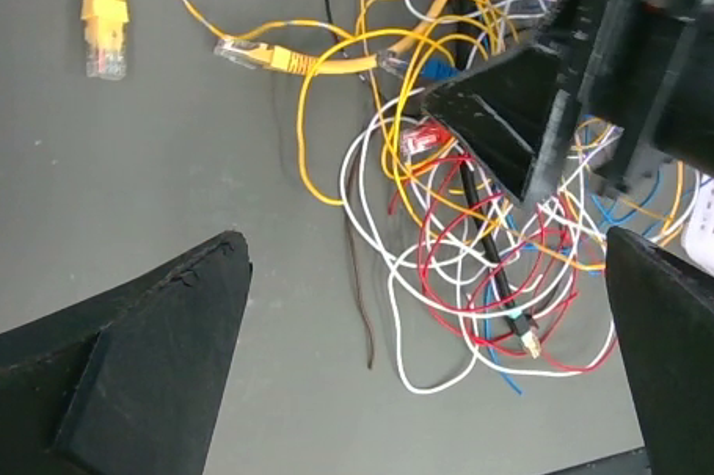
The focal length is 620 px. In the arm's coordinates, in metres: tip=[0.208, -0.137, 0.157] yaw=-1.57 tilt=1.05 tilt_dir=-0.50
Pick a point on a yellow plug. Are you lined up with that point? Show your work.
Yellow plug: at (104, 3)
Where the gripper would land if lowered vertically: (213, 210)
Offset right in the image: about -0.046 m
Offset up in the image: about 0.078 m
Image right, in the arm's axes = (cos(yaw), sin(yaw)) = (cos(-1.57), sin(-1.57)) = (0.001, -1.000)
Image up, in the arm's axes = (-sin(yaw), cos(yaw)) = (1.000, 0.001)
Move = offset right * image right + offset up * image up = -0.046 * (0.001, -1.000) + 0.078 * (1.000, 0.001) = (0.078, 0.046) m
New position = tip + move = (0.208, -0.137) + (0.078, 0.046) = (0.286, -0.091) m
Distance to move = sqrt(0.078^2 + 0.046^2) = 0.091 m
Lined up (within 0.02 m)? 0.091 >= 0.02, so no
